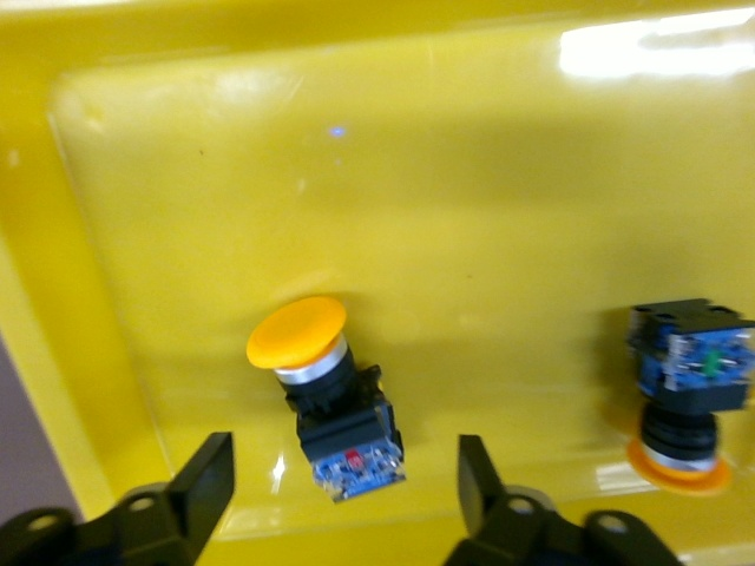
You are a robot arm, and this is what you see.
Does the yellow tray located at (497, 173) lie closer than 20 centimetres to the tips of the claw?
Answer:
Yes
